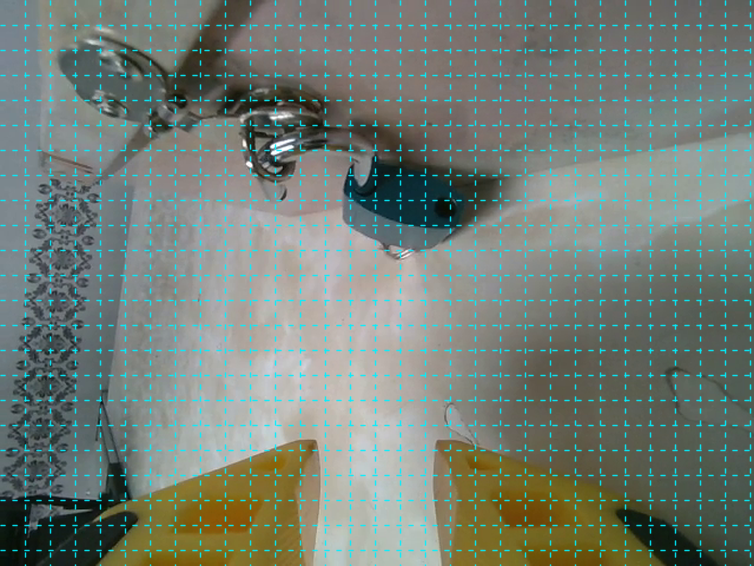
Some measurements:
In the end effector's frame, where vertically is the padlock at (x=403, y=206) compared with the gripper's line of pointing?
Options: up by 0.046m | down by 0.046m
up by 0.046m
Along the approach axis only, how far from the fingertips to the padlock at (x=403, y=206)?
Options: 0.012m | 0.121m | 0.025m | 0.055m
0.025m
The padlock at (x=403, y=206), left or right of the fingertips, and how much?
Right by 0.005m.
